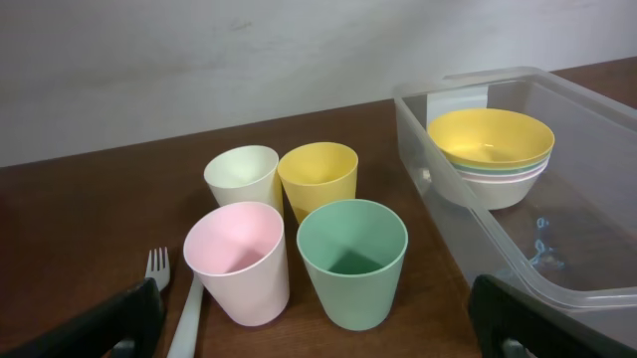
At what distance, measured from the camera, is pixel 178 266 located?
0.34 m

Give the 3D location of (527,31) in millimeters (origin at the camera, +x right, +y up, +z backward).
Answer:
(386, 277, -596)

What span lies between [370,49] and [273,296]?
0.47 m

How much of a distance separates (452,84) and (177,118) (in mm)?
464

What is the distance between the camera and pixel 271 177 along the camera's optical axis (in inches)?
12.03

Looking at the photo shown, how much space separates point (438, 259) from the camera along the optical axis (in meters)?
0.30

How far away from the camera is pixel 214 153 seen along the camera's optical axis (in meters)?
0.53

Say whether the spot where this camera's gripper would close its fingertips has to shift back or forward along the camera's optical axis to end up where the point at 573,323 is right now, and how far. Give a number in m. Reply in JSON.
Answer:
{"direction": "back", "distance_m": 0.031}

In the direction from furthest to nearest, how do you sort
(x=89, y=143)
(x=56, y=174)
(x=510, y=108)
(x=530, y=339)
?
(x=89, y=143)
(x=56, y=174)
(x=510, y=108)
(x=530, y=339)

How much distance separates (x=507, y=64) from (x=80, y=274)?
758 millimetres

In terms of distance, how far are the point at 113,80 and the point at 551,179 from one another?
658 millimetres

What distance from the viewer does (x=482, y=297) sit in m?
0.09

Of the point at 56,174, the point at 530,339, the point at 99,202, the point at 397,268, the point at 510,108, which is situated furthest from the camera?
the point at 56,174

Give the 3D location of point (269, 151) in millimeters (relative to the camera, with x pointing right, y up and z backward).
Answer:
(-53, 30, -337)

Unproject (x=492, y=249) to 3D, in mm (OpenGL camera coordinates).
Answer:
(108, -43, -202)

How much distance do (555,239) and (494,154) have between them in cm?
11.8

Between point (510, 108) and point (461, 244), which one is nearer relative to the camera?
point (461, 244)

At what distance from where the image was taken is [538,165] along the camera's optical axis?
0.30m

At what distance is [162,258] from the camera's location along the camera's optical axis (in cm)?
34.2

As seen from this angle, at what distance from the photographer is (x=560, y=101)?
35.6 cm

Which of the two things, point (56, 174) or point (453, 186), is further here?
point (56, 174)

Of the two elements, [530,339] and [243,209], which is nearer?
[530,339]

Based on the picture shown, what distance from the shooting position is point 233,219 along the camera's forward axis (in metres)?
0.27

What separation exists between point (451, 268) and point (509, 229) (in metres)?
0.08

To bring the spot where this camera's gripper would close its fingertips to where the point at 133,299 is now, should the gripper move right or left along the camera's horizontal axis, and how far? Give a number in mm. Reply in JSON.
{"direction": "left", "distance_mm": 46}

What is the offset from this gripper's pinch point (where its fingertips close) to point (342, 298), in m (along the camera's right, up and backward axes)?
(0.017, -0.047, -0.124)

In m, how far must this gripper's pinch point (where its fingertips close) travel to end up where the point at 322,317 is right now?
0.19
